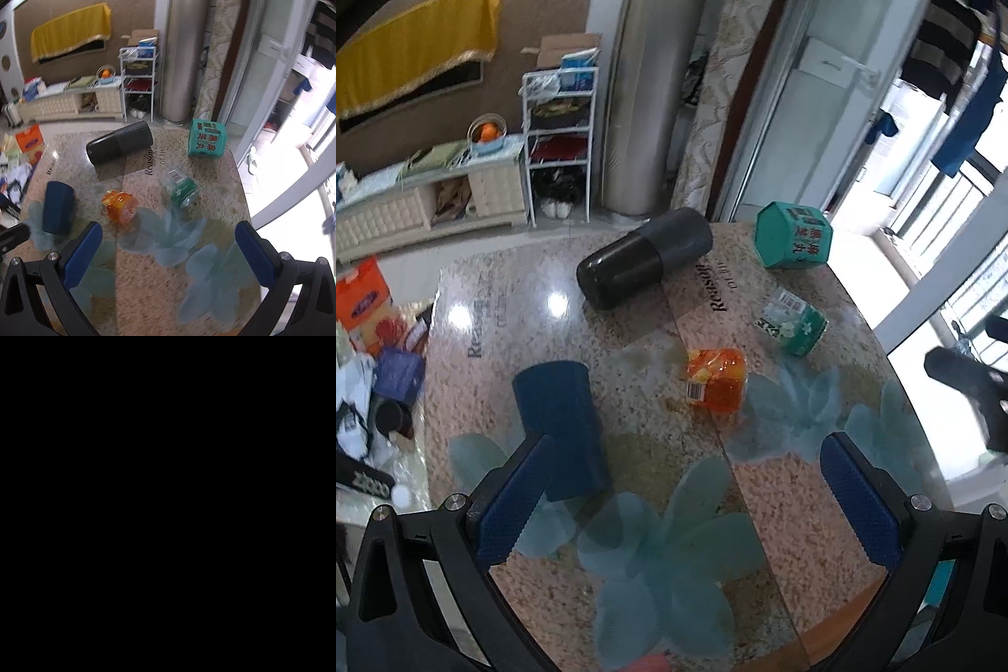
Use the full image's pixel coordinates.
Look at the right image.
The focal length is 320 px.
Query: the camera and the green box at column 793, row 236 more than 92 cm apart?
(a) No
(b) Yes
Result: (a)
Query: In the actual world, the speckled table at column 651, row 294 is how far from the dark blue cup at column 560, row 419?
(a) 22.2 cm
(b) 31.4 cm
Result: (a)
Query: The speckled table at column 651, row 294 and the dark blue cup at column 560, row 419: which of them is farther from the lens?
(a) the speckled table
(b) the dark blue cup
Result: (a)
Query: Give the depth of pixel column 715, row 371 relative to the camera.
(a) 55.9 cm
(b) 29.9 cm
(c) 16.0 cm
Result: (b)
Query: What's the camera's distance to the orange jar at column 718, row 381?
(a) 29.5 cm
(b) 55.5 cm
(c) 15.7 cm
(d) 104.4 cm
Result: (a)
